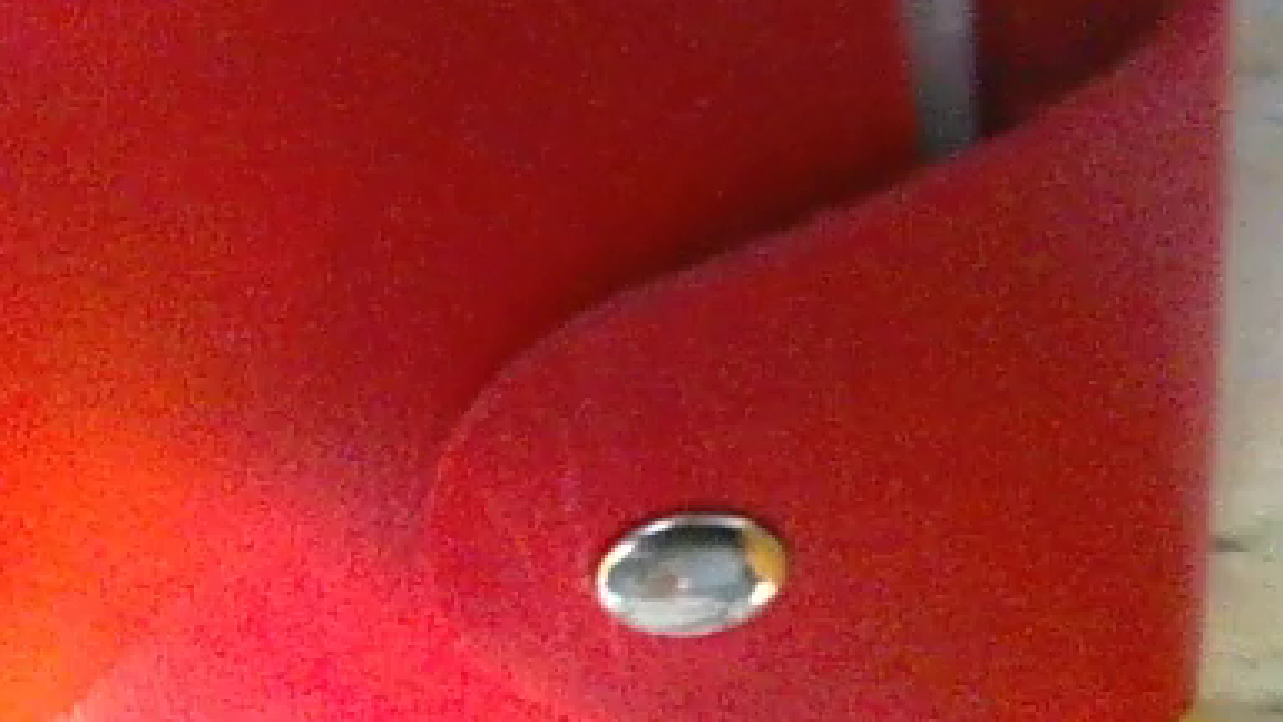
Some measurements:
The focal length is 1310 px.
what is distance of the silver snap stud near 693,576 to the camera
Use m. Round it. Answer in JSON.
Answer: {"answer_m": 0.08}
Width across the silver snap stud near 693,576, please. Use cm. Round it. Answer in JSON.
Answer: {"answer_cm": 1}
